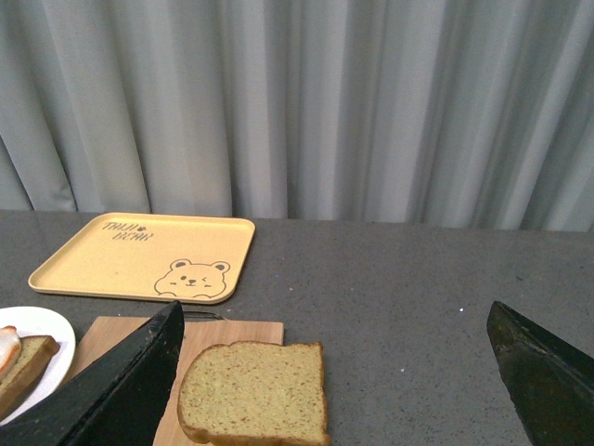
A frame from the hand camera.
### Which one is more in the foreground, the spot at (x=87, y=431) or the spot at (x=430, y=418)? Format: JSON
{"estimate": "spot at (x=87, y=431)"}

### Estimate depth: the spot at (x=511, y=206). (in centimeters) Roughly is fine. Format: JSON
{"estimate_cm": 70}

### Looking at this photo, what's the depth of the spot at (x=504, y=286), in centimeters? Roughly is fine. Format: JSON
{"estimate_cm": 56}

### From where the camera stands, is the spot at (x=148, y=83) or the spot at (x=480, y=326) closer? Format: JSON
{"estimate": "spot at (x=480, y=326)"}

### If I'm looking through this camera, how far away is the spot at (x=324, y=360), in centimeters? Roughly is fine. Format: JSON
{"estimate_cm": 44}

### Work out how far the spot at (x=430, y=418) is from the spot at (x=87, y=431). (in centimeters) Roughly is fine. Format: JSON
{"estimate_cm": 39}

